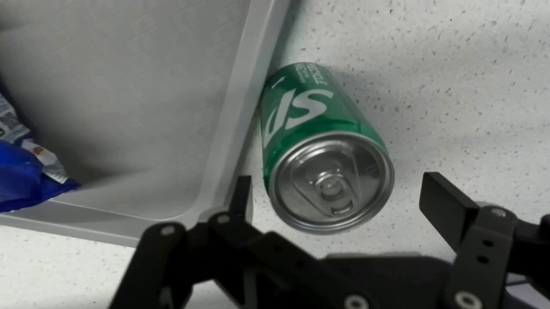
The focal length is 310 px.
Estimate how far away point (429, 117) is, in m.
0.24
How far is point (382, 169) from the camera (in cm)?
13.2
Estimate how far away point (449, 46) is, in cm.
21.0
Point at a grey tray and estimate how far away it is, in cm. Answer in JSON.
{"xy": [134, 73], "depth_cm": 20.3}
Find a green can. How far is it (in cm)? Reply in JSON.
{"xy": [329, 177], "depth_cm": 13.0}
